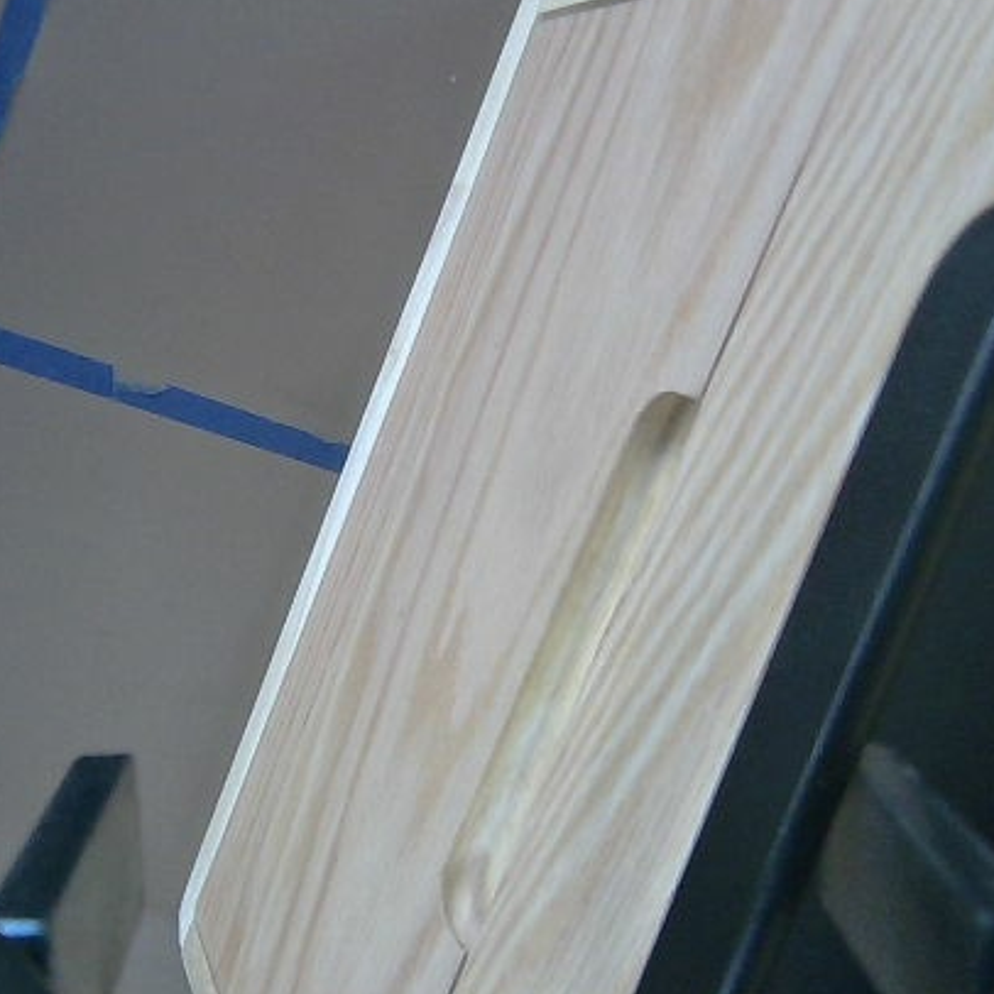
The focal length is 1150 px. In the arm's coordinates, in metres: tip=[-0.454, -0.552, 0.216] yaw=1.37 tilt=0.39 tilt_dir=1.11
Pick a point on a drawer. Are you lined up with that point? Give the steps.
Drawer: at (990, 118)
Where the gripper would land: (189, 439)
Offset right in the image ≈ 0.093 m
Offset up in the image ≈ 0.087 m
Image right, in the arm's axes = (cos(yaw), sin(yaw)) = (cos(1.37), sin(1.37)) = (0.199, 0.980)
Image up, in the arm's axes = (-sin(yaw), cos(yaw)) = (-0.980, 0.199)
Move = offset right × image right + offset up × image up = 0.093 × (0.199, 0.980) + 0.087 × (-0.980, 0.199) = (-0.067, 0.108) m
New position = tip + move = (-0.454, -0.552) + (-0.067, 0.108) = (-0.521, -0.444) m
Length of the move = √((-0.067)² + 0.108²) = 0.127 m
Lined up (within 0.02 m)? 0.127 ≥ 0.02, so no
